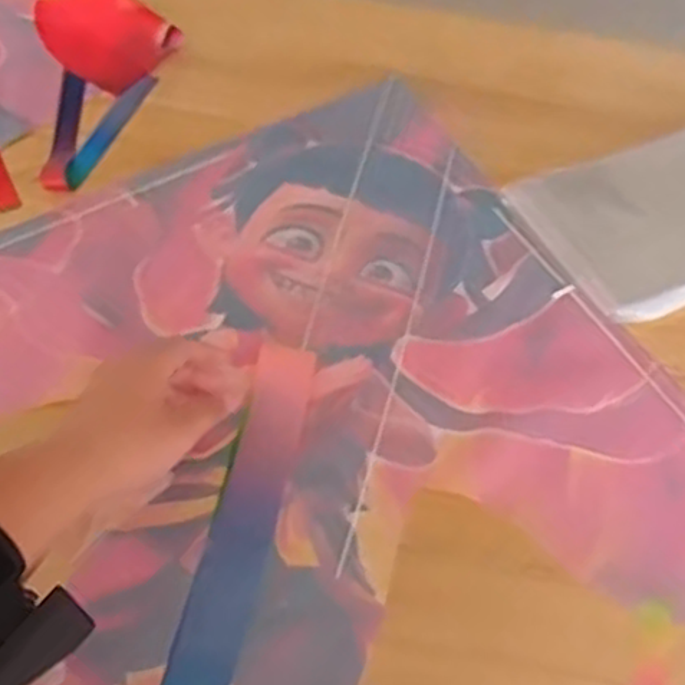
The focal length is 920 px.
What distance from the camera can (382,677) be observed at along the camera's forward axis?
1.781 feet

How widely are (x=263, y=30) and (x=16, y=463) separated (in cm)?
51.7

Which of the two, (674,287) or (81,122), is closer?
(674,287)

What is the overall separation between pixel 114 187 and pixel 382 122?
228mm

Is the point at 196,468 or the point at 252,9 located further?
the point at 252,9

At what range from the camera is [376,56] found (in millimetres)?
840

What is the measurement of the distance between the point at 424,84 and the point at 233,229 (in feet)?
0.72

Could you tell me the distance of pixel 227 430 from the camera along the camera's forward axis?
2.042ft

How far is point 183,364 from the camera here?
0.58 meters

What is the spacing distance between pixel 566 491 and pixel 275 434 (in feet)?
0.65

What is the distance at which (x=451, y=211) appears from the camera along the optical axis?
0.75m

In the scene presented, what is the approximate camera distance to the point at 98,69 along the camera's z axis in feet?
2.67

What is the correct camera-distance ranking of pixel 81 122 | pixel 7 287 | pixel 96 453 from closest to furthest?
pixel 96 453
pixel 7 287
pixel 81 122

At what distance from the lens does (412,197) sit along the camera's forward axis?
0.76 m

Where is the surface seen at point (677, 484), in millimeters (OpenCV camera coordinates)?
(221, 95, 616)

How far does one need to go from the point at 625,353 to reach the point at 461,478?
0.16 m

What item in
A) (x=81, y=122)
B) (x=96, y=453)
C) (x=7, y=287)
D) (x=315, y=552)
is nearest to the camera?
(x=96, y=453)

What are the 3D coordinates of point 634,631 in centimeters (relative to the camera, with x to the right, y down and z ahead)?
(18.0, 17.9, 56.3)

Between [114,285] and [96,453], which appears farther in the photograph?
[114,285]

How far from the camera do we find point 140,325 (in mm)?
682

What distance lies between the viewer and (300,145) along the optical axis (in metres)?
0.79

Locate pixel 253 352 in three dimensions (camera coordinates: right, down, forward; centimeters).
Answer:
(-6.4, 0.8, 65.8)

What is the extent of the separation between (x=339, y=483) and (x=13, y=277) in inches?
11.65
